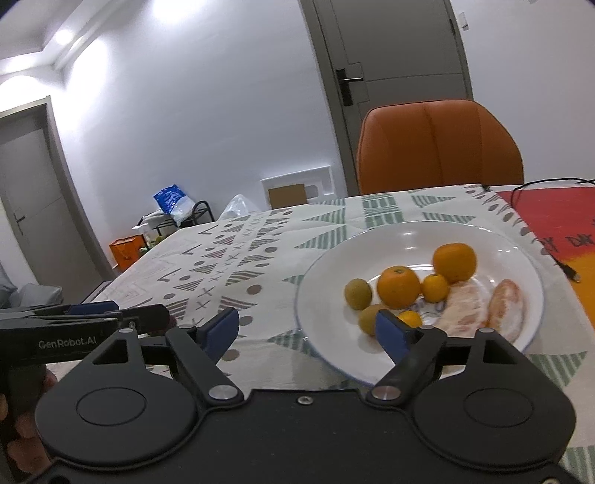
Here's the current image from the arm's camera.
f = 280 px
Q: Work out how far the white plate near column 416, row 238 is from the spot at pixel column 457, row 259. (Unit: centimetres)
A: Roughly 6.6 centimetres.
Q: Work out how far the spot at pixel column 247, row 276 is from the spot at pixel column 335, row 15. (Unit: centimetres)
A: Roughly 165.1 centimetres.
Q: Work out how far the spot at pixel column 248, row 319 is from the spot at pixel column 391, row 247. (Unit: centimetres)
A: Roughly 16.6 centimetres.
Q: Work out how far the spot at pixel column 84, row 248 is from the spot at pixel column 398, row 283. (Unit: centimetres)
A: Roughly 300.2 centimetres.
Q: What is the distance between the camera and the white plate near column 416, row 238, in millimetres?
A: That's 277 millimetres.
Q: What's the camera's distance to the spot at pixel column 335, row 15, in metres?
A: The camera is 1.199 metres from the spot at pixel column 335, row 15.
